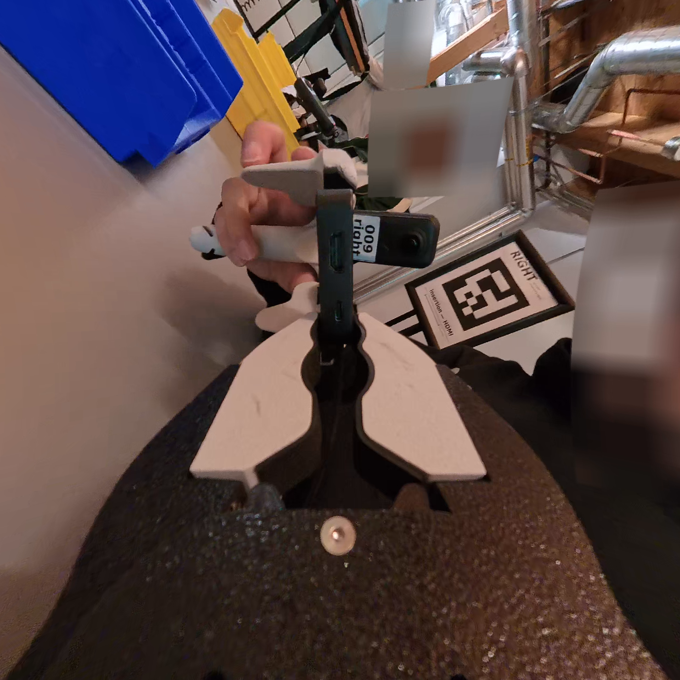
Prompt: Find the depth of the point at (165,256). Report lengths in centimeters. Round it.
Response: Approx. 27 cm.

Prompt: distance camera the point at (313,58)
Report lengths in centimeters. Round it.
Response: Approx. 361 cm.

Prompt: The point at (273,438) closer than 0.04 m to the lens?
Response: Nope.

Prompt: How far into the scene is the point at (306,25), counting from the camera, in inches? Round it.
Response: Approx. 156 in.

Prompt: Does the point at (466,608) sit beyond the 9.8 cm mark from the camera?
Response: Nope.

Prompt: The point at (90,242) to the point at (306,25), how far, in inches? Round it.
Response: Approx. 226 in.

